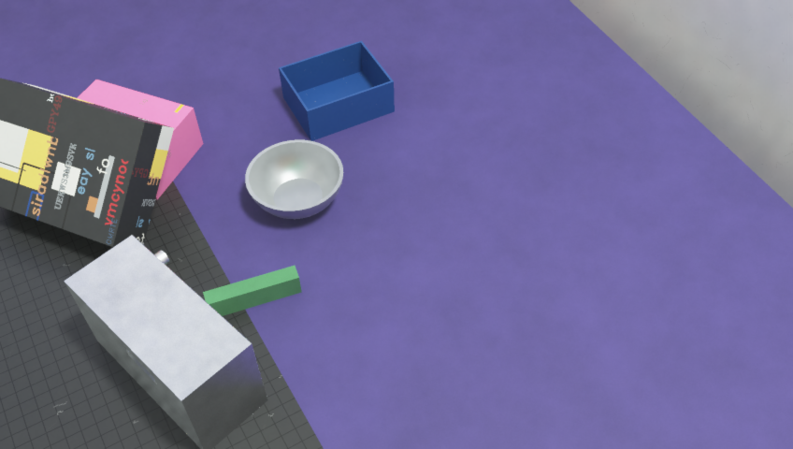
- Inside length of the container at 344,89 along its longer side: 83 millimeters
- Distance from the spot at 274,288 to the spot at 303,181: 125 millimeters
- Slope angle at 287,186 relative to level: 1°
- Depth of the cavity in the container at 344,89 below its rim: 35 millimeters
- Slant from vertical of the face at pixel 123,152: 47°
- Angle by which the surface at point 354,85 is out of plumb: 90°
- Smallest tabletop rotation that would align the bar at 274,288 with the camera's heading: 71°
